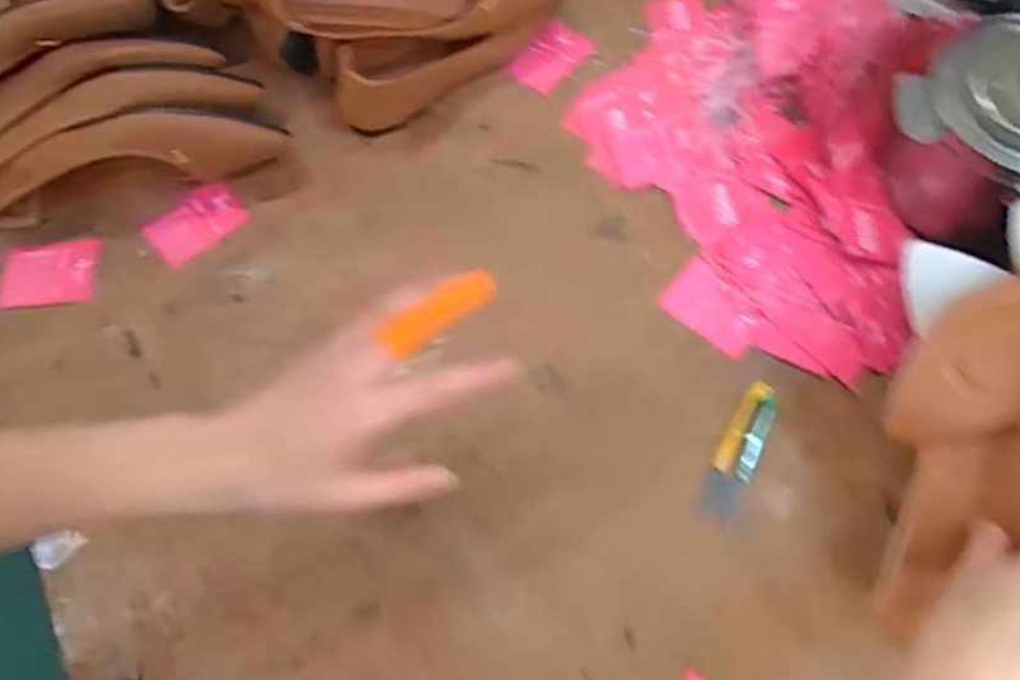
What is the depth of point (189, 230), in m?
0.58
